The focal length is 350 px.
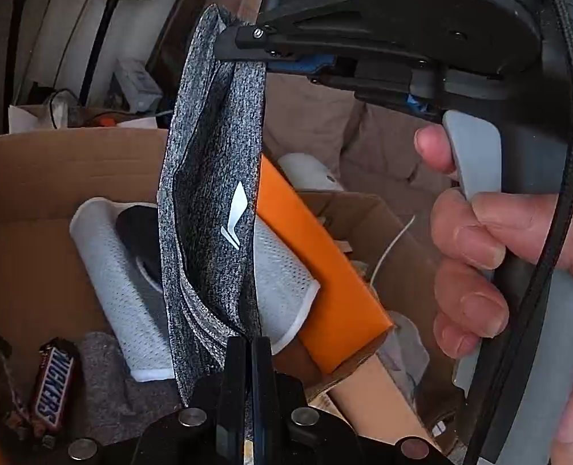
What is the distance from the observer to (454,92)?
0.305ft

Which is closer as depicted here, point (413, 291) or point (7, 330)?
point (7, 330)

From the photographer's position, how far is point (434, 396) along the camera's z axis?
462mm

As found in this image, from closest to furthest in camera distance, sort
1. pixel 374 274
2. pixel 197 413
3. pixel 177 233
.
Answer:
1. pixel 197 413
2. pixel 177 233
3. pixel 374 274

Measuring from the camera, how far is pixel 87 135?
250mm

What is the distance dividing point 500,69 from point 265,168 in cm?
29.5

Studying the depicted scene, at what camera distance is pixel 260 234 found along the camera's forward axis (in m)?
0.329

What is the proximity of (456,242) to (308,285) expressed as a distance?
204mm

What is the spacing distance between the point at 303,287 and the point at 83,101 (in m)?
0.869

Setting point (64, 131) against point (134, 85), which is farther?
point (134, 85)

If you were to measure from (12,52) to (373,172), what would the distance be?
133.1cm

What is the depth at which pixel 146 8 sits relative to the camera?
795mm

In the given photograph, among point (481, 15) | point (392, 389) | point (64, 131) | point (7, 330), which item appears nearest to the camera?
point (481, 15)

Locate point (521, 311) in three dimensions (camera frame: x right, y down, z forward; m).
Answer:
(0.067, 0.020, 0.081)

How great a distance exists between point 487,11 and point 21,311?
296mm

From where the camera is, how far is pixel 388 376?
0.931 feet

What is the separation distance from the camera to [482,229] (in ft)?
0.297

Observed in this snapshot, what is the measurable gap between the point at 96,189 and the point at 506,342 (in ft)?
1.054

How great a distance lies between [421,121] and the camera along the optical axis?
151.1 cm

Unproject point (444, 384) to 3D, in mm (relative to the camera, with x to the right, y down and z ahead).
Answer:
(259, 236, 486)

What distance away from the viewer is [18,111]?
478 mm

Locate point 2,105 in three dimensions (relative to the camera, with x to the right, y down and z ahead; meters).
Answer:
(-0.700, -0.344, 0.632)
